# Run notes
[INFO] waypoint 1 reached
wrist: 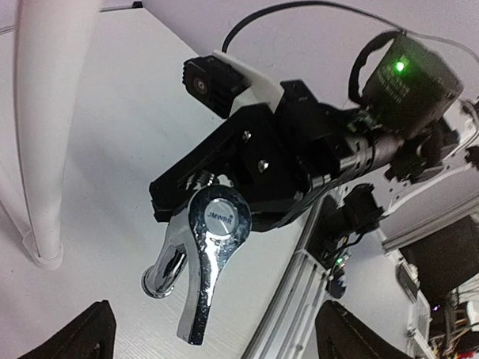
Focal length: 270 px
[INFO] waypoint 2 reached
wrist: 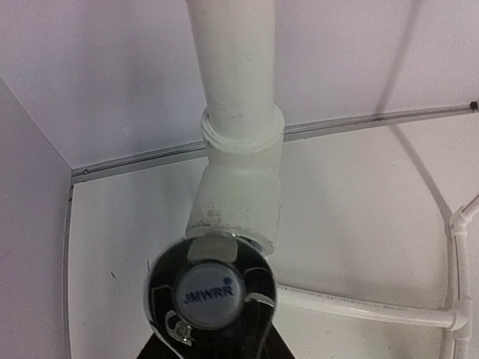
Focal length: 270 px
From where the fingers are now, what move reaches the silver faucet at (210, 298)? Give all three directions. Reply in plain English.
0.002 m left, 0.034 m up and 0.019 m back to get there.
